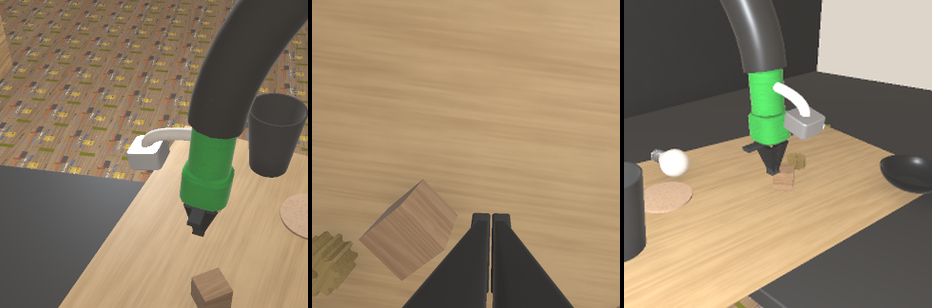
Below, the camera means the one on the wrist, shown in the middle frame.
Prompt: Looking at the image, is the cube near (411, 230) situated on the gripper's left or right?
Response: left

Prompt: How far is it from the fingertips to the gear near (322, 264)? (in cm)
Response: 14.2

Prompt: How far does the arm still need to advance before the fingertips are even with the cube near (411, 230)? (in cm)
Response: 2.6

